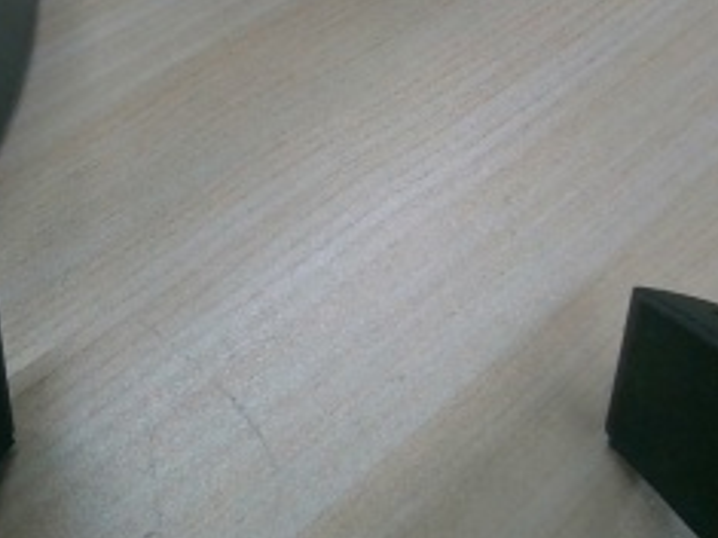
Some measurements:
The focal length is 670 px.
Camera distance of the point at x=527, y=353? Roughly is fine. Tell me briefly.
Answer: Maybe 11 centimetres.
The point at x=56, y=524 and the point at x=392, y=200: how much farther off is the second one? Roughly is fine. Tell me briefly.
Answer: About 3 centimetres further away.
The point at x=359, y=178: more than 8.9 centimetres from the lens or not? Return a boolean.
Answer: True
The point at x=383, y=331 is how far from the camera? Roughly is fine. Tell me briefly.
Answer: Estimated at 11 centimetres.
Measure how far the point at x=56, y=524 and the point at x=383, y=331 are from each other. Roughly is fine. Tell me briefly.
Answer: ~6 centimetres
Could you estimate how far the point at x=618, y=267 is from the camera? Roughly is fine. Tell me briefly.
Answer: 12 centimetres from the camera.
How far off is the point at x=624, y=270 from whoever took this picture? Roughly is fine. Answer in a sentence.
Answer: It's roughly 12 centimetres from the lens.
